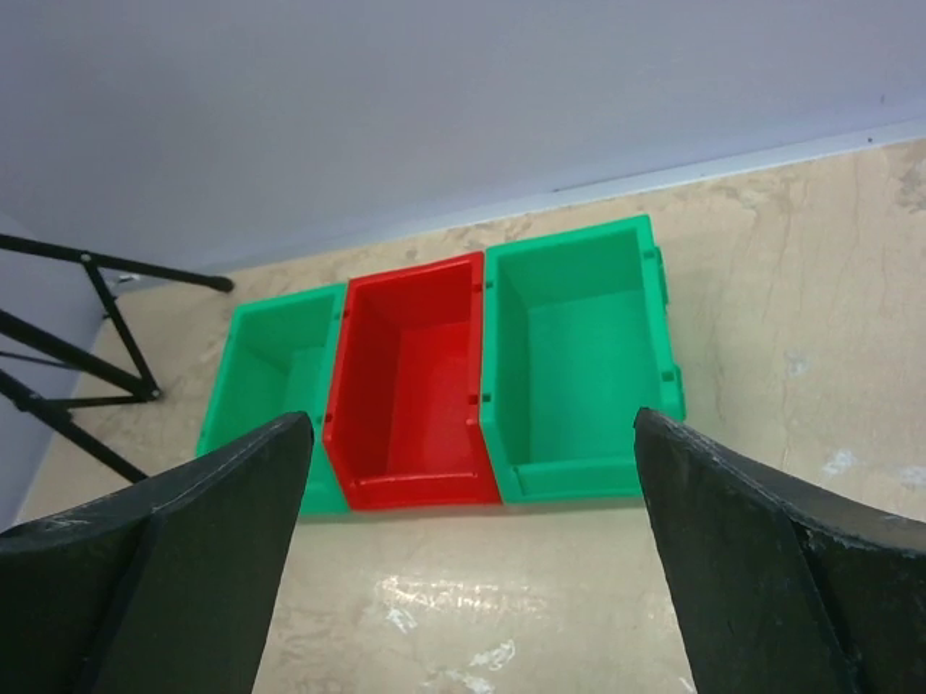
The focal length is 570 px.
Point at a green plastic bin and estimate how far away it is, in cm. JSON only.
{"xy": [576, 347], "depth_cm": 44.9}
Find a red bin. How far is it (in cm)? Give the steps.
Position in the image: (402, 434)
Edge pixels: (397, 270), (414, 505)
Span in pixels = √((414 - 397)² + (505 - 270)²) = 236 px
Physical span ≈ 18.2 cm
Depth = focal length · physical span / span in pixels = 570 · 18.2 / 236 = 44.0 cm
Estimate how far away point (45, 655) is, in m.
0.06
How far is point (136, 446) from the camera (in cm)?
59.4
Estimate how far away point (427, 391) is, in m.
0.48
